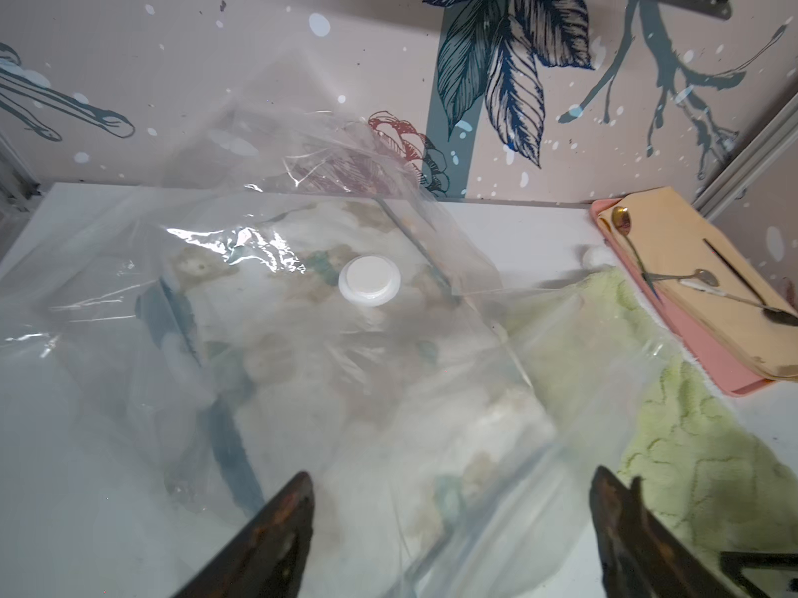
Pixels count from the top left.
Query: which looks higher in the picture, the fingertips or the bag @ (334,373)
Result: In the picture, the bag @ (334,373) appears higher than the fingertips.
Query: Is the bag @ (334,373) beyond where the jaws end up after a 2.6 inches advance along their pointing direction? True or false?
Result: true
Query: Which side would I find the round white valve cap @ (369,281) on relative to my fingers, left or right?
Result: Left, as far as I can tell.
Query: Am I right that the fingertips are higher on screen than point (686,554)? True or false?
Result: True.
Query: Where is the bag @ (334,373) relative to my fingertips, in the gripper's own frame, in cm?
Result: It's 9.0 centimeters to the left, 8.4 centimeters down and 14.6 centimeters forward.
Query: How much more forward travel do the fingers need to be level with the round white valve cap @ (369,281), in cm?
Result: Approximately 23.0 centimeters.
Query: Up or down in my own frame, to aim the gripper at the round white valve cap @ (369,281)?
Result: You'd move down.
